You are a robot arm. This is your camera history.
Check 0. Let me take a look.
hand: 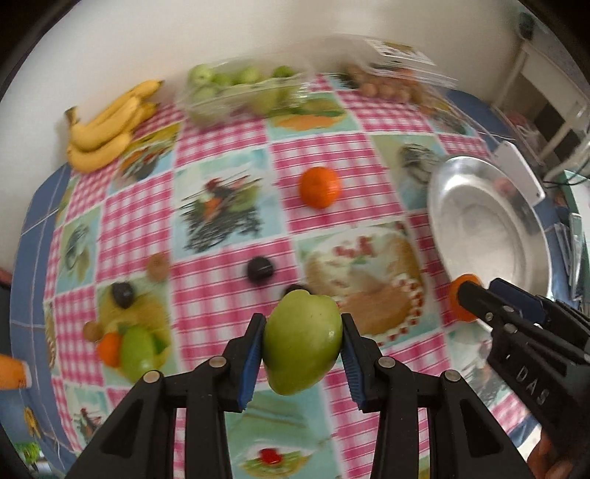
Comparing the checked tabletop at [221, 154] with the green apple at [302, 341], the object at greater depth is the checked tabletop.
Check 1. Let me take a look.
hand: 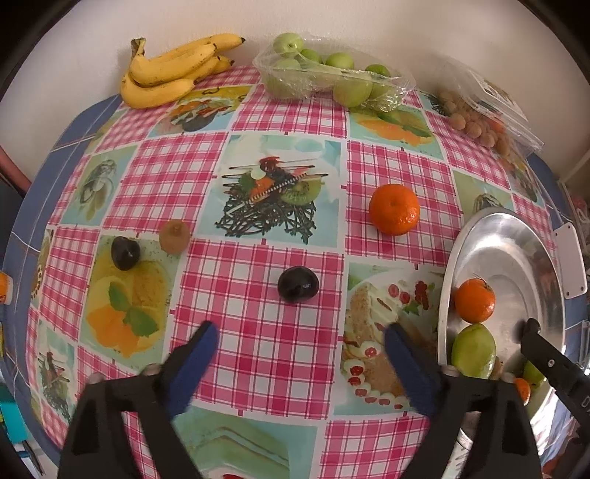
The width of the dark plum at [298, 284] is 2.7 cm.
